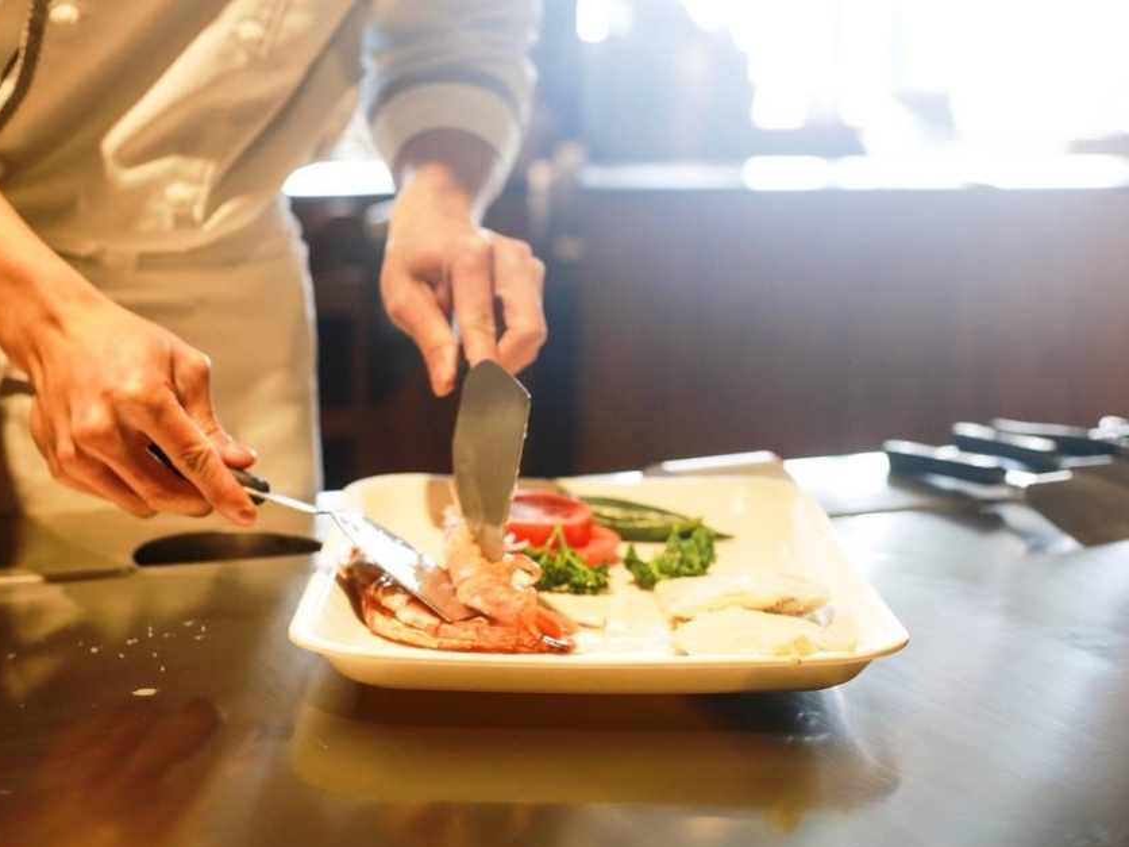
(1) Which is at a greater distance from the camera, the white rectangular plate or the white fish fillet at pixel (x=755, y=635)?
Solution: the white rectangular plate
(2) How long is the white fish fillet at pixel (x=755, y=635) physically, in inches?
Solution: 3.4 inches
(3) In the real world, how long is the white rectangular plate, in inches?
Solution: 11.5 inches
